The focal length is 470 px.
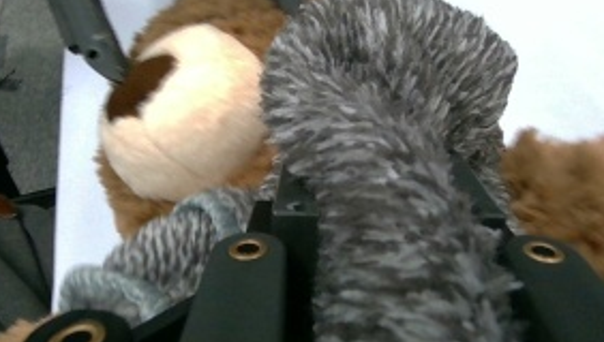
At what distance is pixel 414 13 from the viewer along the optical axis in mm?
84

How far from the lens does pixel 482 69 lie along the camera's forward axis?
0.292 ft

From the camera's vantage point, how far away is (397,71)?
82 millimetres

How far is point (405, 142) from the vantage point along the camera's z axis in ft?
0.250

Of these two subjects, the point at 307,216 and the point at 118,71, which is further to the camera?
the point at 118,71

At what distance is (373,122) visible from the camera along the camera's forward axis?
0.077 m

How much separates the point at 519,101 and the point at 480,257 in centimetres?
22.9

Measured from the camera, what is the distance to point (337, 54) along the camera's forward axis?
8.4cm

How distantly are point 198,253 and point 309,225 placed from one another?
0.081ft

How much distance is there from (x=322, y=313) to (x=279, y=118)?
38mm

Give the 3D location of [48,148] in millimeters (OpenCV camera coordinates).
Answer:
(-610, -56, 1140)

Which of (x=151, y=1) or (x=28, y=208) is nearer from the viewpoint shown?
(x=151, y=1)

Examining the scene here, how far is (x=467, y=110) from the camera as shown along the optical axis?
0.092 meters

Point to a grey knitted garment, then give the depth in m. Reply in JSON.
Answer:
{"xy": [393, 150], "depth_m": 0.074}

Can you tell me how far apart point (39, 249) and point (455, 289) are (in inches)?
14.42

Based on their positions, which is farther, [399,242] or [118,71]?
[118,71]

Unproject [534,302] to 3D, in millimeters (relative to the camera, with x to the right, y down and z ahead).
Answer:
(31, 17, 61)

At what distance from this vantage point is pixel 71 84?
28.8 centimetres
